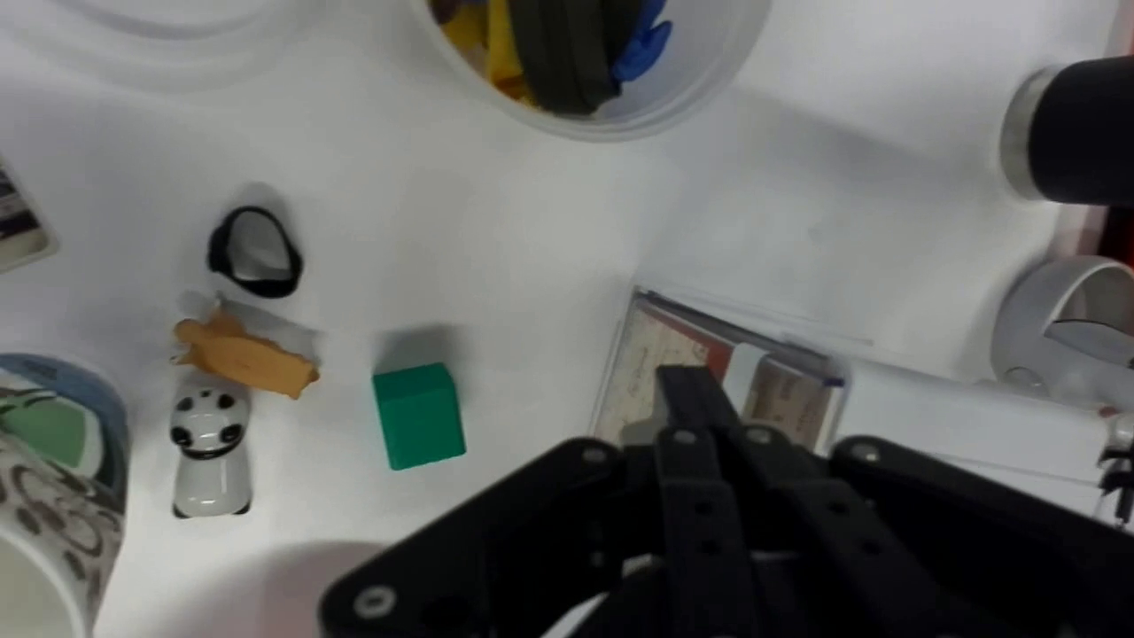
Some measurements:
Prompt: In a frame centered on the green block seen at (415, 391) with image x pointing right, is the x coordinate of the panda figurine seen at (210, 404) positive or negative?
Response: Negative

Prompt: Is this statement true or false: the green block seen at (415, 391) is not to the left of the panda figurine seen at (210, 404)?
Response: True

